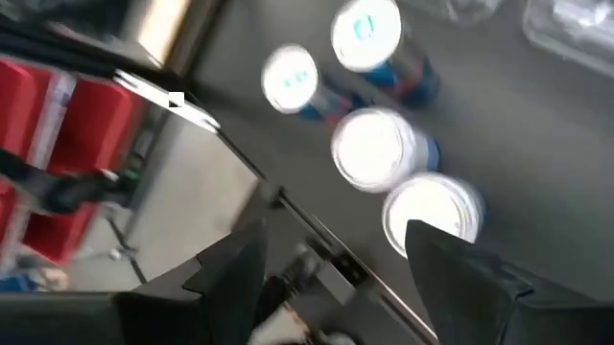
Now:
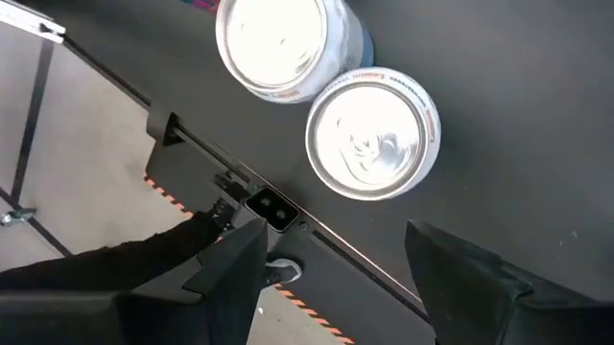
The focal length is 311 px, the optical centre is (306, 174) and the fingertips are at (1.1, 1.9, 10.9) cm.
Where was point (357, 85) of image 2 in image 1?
[419, 185]
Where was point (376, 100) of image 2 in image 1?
[431, 196]
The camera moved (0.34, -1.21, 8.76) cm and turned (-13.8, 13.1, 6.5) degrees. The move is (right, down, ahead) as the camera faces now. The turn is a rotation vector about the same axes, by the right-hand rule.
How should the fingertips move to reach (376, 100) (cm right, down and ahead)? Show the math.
Match in image 1: (431, 196)
Lens distortion: small
With the camera's turn undone = (431, 196) rotated by (13.8, -13.1, -6.5) degrees = (353, 112)
Shift in x = 353 - 376 = -23 px
Pixels from centre = 353 - 306 = 47 px
Depth = (focal length · move right - pixels from centre · move ahead) / shift = (311 · 0.34 - 47 · 8.76) / (-23) = (105.74 - 411.72) / (-23) = -305.98 / (-23) = 13.3 cm
Right of the camera = (x - centre x) · depth / focal length = (376 - 306) · 13.3 / 311 = 3.0 cm
Down from the camera = (y - centre y) · depth / focal length = (100 - 174) · 13.3 / 311 = -3.2 cm
From the fingertips = (right, down, depth) - fingertips = (3.0, -3.2, 13.3) - (1.1, 1.9, 10.9) = (1.9, -5.1, 2.4) cm
If I closed now, would that point be between the fingertips? no
